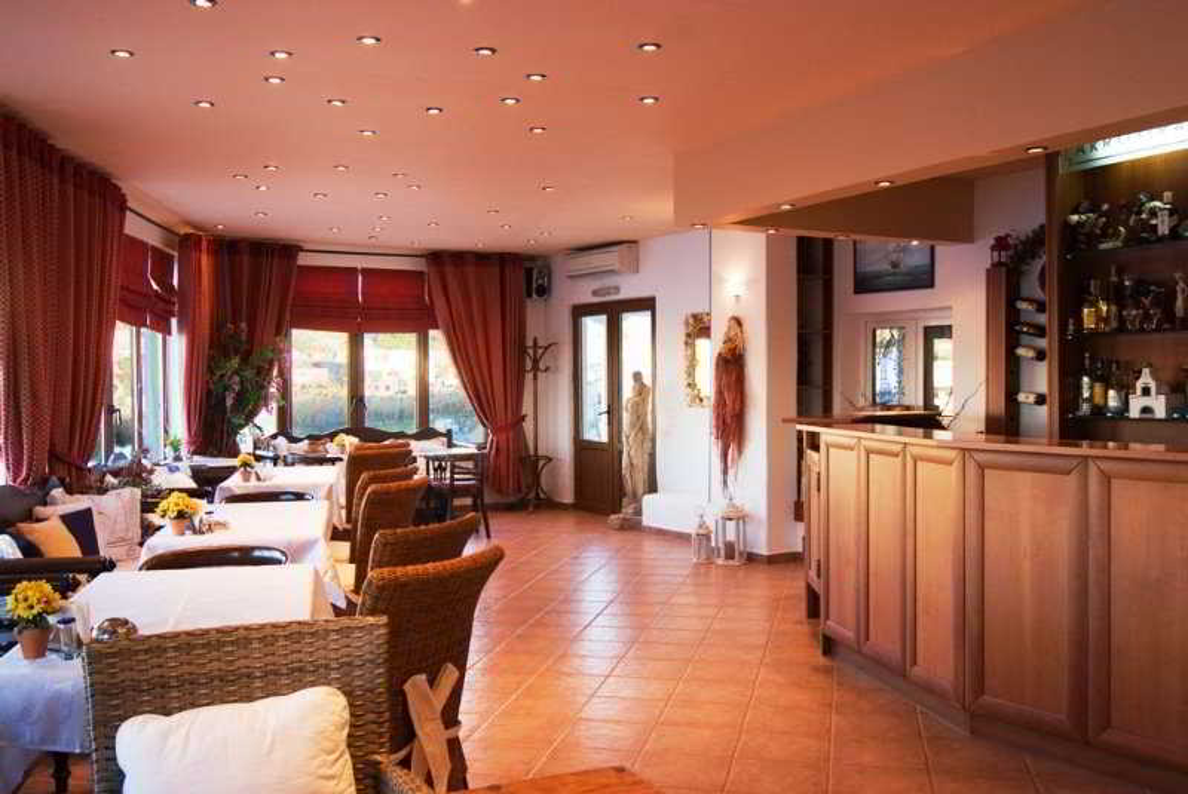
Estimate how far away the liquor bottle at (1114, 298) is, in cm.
615.0
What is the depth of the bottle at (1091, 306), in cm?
577.0
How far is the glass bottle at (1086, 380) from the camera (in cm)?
620.0
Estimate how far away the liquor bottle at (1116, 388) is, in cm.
565.0
